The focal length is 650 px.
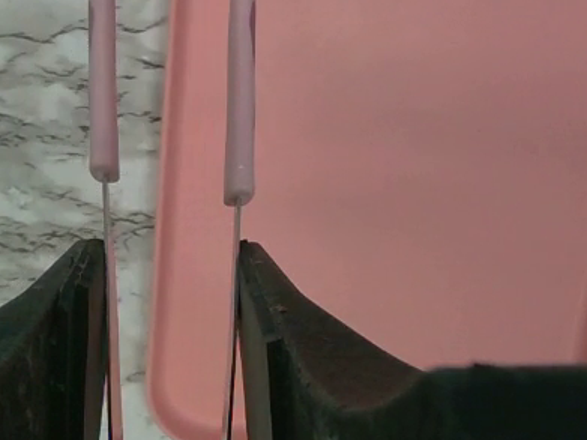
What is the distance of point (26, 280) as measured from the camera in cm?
28.8

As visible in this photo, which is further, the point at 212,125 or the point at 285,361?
the point at 212,125

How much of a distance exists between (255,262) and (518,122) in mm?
223

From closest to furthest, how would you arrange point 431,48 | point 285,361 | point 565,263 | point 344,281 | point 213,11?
1. point 285,361
2. point 213,11
3. point 431,48
4. point 344,281
5. point 565,263

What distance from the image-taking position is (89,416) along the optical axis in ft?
0.364

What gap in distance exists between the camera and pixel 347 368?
8.0 centimetres

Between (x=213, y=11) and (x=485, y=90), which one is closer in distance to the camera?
(x=213, y=11)

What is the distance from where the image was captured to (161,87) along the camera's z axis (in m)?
0.278

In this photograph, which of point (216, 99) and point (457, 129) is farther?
point (457, 129)

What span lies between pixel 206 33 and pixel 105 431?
19.3 centimetres

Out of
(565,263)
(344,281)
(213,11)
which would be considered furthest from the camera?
(565,263)

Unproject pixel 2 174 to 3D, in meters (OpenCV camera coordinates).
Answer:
(-0.129, -0.020, 0.273)

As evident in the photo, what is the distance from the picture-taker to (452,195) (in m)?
0.317

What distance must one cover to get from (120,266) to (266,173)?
80 millimetres

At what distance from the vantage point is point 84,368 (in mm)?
105

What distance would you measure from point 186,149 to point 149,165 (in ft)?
0.063

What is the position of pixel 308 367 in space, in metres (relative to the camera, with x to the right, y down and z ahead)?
(0.001, 0.017, 0.079)

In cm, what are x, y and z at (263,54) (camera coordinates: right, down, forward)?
(-1.4, -7.2, 28.1)

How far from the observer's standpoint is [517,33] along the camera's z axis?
0.303 m

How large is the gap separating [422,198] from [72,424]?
0.239 m

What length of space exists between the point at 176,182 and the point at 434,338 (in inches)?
5.86

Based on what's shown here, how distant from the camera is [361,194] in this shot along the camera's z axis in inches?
12.12

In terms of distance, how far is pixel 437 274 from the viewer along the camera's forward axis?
32.7 centimetres
